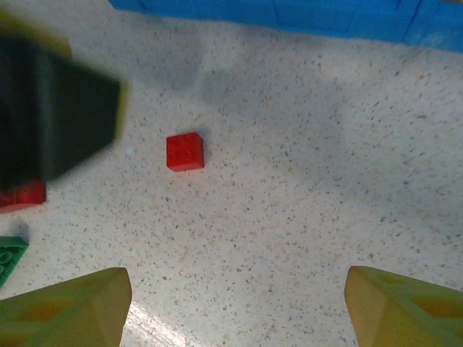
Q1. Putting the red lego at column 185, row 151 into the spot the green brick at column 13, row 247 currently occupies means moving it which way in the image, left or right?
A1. Left

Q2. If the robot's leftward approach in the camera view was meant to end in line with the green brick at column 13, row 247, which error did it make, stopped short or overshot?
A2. Stopped short

